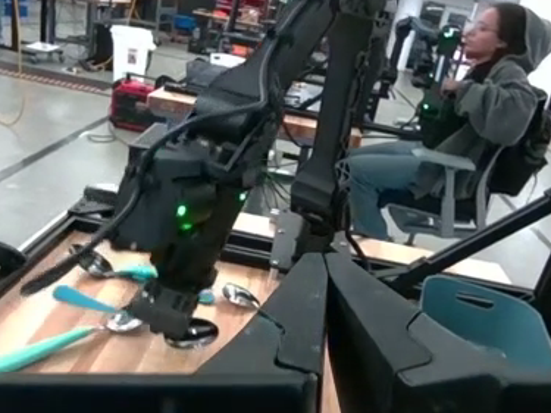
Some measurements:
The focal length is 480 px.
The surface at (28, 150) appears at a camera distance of 324 cm.
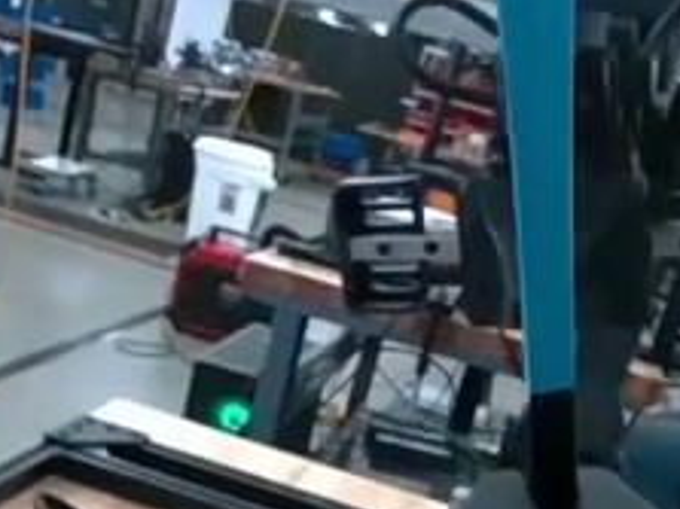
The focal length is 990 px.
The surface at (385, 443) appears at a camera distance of 272 cm.
